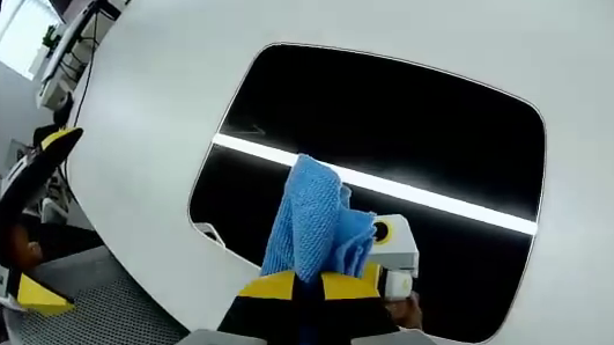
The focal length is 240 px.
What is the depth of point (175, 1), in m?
0.319
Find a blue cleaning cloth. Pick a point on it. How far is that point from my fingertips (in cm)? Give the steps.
Where the fingertips would meet: pixel (314, 263), depth: about 12.8 cm
Blue cleaning cloth: pixel (318, 235), depth: about 9.8 cm
Forward = object depth - fingertip depth = 9.8 - 12.8 = -3.0 cm
Right of the fingertips: about -0.1 cm
Down from the fingertips: about -2.5 cm
Distance = sqrt(forward^2 + right^2 + down^2) = sqrt((-3.0)^2 + (-0.1)^2 + (-2.5)^2) = 3.9 cm
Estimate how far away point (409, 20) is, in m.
0.161
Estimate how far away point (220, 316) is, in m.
0.141
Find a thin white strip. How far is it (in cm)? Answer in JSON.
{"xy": [394, 189], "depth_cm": 12.6}
